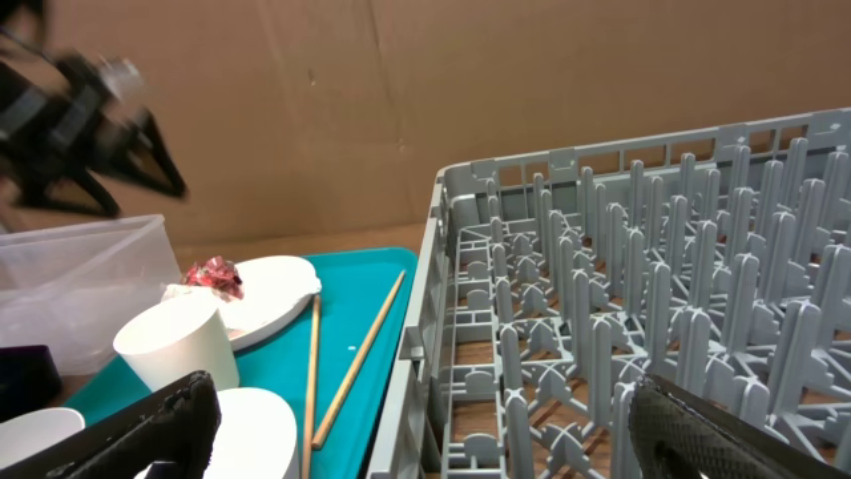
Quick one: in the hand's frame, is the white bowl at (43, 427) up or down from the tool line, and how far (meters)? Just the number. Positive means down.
0.198
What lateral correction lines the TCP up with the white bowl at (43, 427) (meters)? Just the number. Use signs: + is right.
-0.292
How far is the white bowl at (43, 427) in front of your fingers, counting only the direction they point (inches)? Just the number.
6.5
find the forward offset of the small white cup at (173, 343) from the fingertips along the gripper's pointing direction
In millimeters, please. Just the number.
179
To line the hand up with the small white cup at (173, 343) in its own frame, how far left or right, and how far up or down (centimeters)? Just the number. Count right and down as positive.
-18.2, 12.9
